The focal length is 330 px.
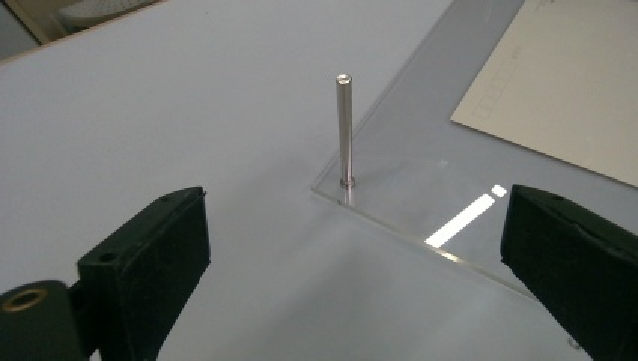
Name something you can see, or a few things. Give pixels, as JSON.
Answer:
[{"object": "steel post", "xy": [346, 128]}]

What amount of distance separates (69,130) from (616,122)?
350mm

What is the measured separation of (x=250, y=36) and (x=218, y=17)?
2.07 inches

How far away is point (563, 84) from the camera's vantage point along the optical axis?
0.202 metres

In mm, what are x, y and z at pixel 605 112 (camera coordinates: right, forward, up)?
(164, 186, 39)

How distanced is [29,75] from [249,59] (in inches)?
7.82

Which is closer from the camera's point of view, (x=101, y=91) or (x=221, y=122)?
(x=221, y=122)

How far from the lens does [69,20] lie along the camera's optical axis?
1446 millimetres

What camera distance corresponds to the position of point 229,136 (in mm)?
211

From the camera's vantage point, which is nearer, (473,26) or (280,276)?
(280,276)

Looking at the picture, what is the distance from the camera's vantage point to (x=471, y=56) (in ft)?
0.751

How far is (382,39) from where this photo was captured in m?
0.253

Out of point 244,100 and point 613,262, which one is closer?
point 613,262

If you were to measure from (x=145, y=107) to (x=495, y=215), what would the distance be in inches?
9.43

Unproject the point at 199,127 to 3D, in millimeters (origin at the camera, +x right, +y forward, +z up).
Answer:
(-81, 220, 36)

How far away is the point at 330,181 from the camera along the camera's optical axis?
182 millimetres

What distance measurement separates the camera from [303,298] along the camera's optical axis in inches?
5.75

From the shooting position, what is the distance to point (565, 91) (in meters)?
0.199
